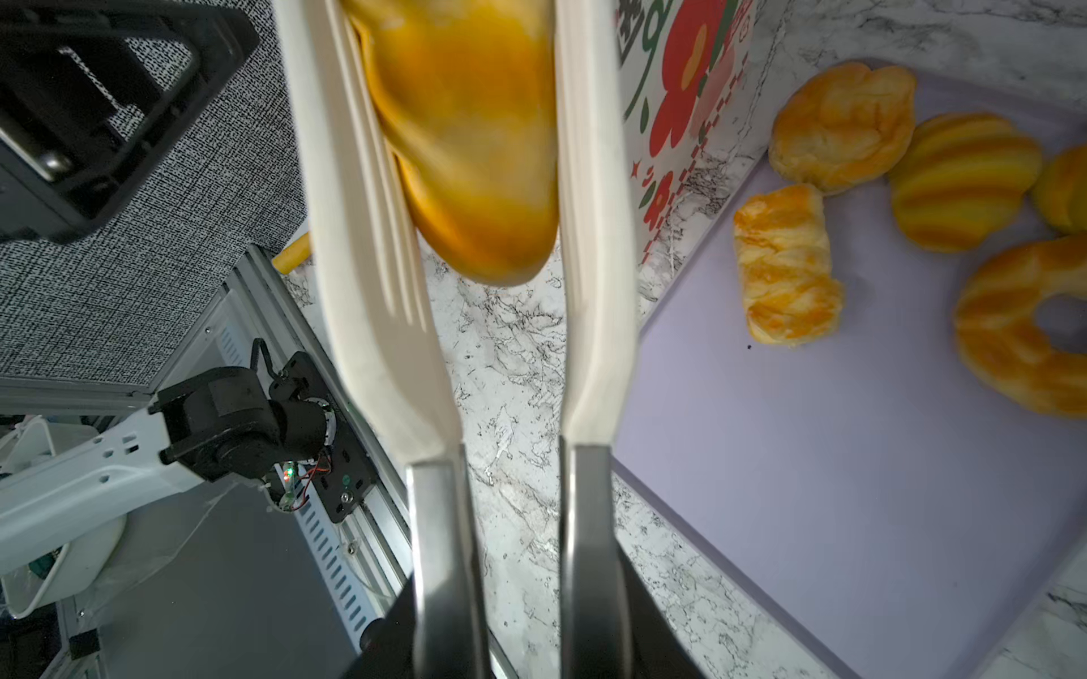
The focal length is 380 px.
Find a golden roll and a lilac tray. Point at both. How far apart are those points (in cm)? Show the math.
Golden roll: pixel (794, 295), depth: about 26.8 cm
Lilac tray: pixel (869, 489), depth: about 26.3 cm
Gap in the image plane: about 13.5 cm
Depth gap = 26.8 - 26.3 = 0.5 cm
Straight-line distance = sqrt(gap in the image plane^2 + depth gap^2) = sqrt(13.5^2 + 0.5^2) = 13.5 cm
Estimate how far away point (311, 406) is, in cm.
43.8
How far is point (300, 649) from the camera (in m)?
0.410
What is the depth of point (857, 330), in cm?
28.4
